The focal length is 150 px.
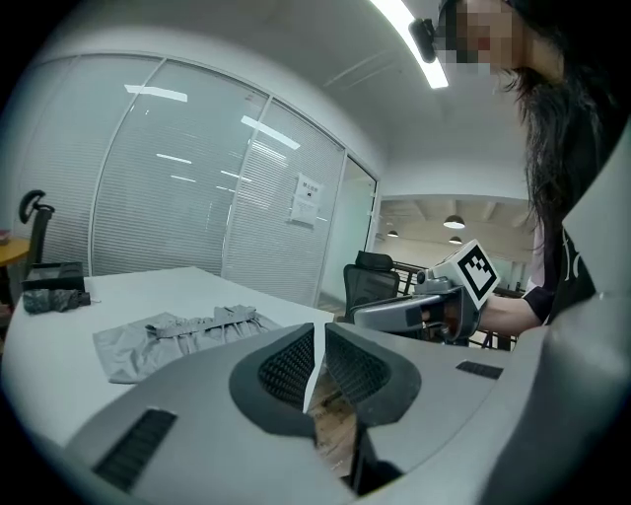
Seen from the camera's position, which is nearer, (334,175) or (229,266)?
(229,266)

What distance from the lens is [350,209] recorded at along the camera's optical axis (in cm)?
209.8

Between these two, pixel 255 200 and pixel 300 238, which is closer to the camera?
pixel 255 200

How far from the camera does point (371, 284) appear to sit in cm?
118.9

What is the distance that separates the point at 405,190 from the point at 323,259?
5.937 feet

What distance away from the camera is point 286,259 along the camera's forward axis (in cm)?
148.4

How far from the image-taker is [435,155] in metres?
1.814

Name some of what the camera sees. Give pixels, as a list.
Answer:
- pants [177, 339]

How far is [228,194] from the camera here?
103.0cm

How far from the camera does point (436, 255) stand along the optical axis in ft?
10.825

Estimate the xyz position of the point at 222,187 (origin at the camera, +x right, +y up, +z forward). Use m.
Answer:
(-0.724, 0.489, 0.988)

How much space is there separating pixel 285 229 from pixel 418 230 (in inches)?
151.48

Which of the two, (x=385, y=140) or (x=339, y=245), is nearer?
(x=339, y=245)

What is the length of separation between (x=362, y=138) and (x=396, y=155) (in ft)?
2.931

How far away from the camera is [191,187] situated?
0.844m

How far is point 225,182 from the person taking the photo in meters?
0.996

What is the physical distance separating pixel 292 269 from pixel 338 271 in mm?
822

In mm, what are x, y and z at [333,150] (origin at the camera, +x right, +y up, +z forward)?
(219, 1255, 1640)
